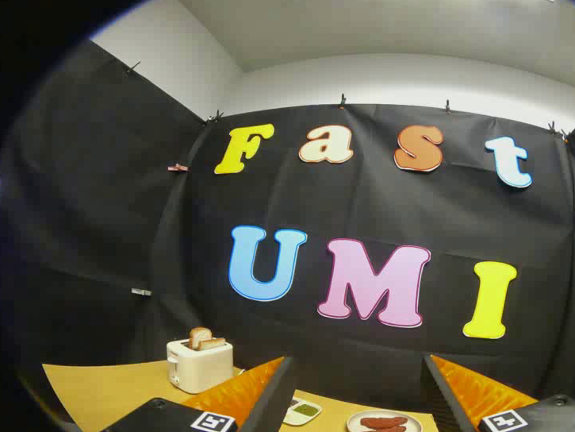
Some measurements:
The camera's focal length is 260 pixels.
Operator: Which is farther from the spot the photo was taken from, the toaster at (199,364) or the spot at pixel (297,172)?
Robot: spot at pixel (297,172)
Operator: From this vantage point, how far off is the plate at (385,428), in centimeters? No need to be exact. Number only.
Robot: 37
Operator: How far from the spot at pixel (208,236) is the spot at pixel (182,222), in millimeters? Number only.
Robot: 241
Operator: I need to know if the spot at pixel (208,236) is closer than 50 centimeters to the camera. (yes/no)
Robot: No
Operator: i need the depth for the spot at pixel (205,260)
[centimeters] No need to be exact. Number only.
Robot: 110
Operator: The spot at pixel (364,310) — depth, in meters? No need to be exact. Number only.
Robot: 0.74
